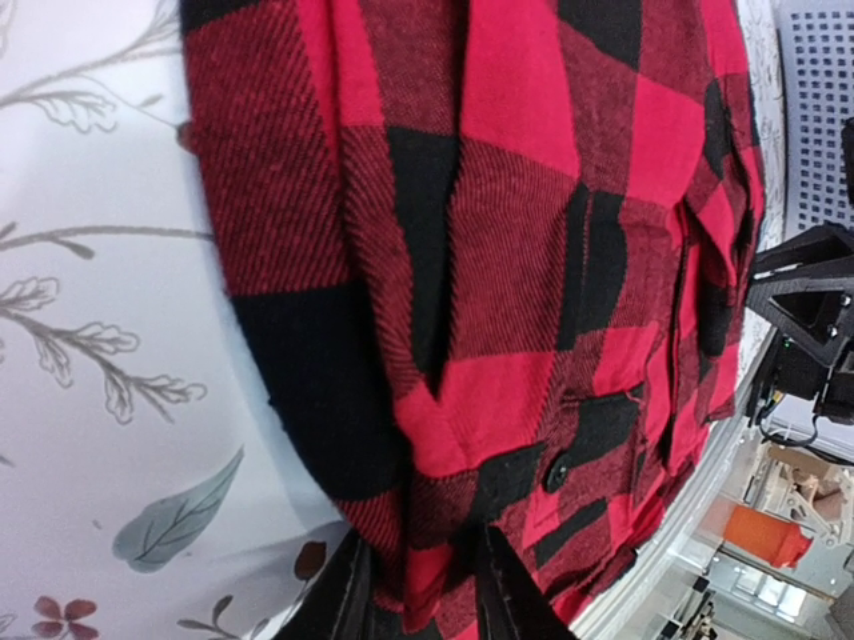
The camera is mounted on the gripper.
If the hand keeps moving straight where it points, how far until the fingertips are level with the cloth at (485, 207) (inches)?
0.5 in

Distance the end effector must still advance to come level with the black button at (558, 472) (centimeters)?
2.2 cm

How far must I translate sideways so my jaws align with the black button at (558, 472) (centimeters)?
3.6 cm right

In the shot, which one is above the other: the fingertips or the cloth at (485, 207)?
the cloth at (485, 207)

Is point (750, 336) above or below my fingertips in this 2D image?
above

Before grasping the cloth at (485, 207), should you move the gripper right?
yep

